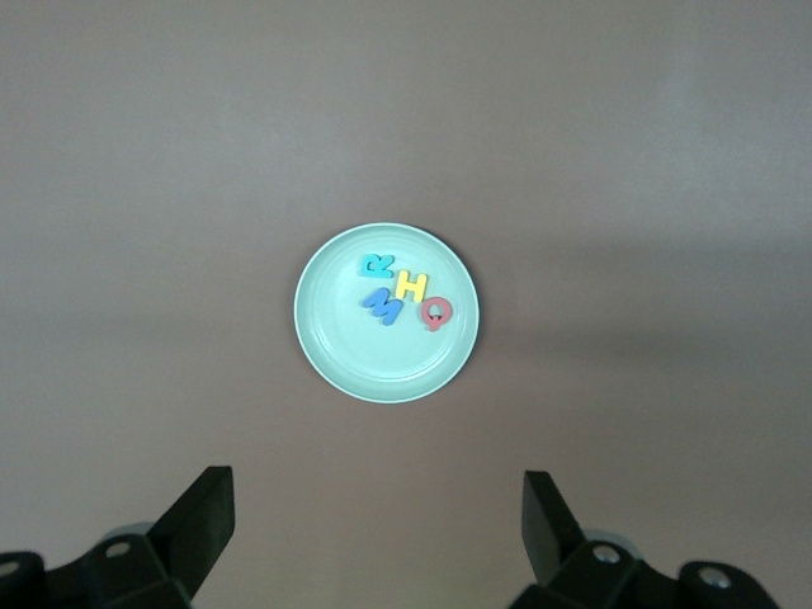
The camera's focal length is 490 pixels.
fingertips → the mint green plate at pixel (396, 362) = 39.6cm
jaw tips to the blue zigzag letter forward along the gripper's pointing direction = 38.2cm
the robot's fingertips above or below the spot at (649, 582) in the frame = Above
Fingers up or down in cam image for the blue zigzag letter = Up
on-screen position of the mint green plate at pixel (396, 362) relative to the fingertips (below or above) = Above
